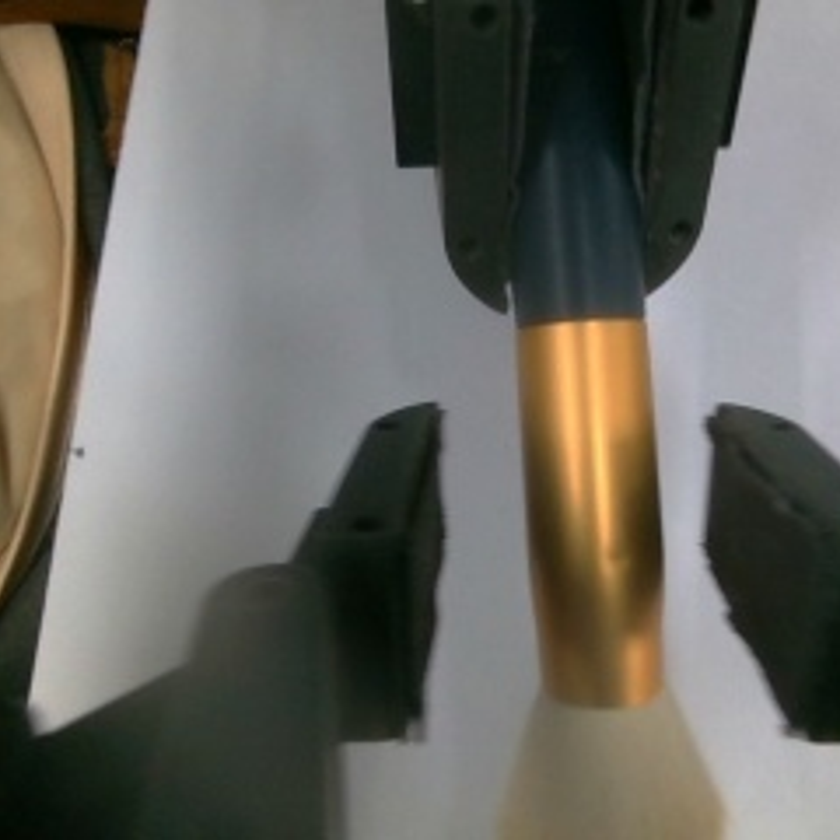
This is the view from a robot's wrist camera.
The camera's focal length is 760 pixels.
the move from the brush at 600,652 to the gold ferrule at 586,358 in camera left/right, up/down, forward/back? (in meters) left by 0.002, up by 0.033 and back by 0.004
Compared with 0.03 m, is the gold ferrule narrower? yes
